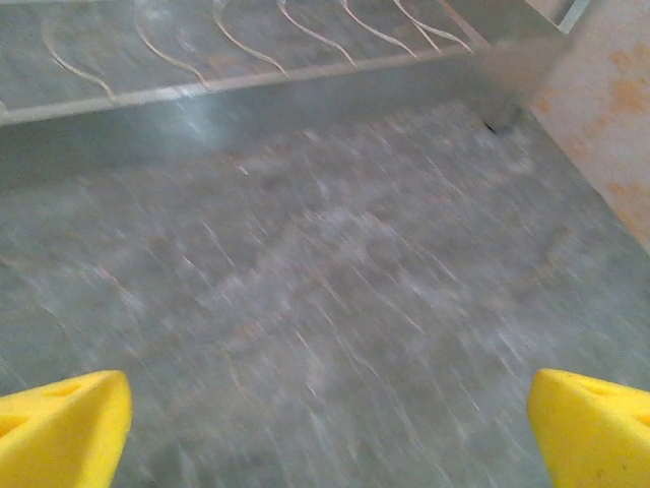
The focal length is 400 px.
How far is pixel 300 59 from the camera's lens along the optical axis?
26.5cm

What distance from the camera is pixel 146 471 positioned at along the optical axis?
0.132 meters

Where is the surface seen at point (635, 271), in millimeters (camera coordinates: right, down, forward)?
(171, 17, 220)

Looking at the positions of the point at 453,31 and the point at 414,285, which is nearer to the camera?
the point at 414,285

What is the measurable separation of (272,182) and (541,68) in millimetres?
156

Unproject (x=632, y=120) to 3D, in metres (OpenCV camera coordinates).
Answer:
(0.217, -0.086, 0.281)

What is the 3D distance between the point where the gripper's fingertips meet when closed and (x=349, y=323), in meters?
0.080

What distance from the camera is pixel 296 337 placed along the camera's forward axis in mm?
166

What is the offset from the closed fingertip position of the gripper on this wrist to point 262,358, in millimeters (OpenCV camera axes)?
(-27, 12, 65)

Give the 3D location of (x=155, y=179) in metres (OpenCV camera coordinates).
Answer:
(-0.085, -0.030, 0.194)

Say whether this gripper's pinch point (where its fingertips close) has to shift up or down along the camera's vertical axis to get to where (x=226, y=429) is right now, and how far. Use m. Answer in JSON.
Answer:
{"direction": "down", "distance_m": 0.033}

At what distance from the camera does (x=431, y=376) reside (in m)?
0.167

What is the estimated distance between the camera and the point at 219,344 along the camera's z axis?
0.520 feet

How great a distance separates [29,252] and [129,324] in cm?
5.4

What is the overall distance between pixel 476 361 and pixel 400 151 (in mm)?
124

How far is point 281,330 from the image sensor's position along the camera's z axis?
0.544 ft

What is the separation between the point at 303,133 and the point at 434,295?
0.381 ft

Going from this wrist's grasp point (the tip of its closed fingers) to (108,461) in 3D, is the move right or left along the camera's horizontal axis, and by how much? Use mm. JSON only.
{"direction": "left", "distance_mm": 48}

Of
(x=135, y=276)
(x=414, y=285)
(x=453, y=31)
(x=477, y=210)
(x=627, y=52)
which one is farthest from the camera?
(x=453, y=31)

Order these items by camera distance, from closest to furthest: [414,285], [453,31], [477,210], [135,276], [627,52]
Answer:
[135,276] < [414,285] < [477,210] < [627,52] < [453,31]

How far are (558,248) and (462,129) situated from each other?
94 millimetres

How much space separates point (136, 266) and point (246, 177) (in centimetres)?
6.9

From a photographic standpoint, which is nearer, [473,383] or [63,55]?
[473,383]

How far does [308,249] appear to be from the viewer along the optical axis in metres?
0.189

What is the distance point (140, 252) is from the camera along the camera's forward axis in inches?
6.79

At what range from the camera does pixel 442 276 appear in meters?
0.195
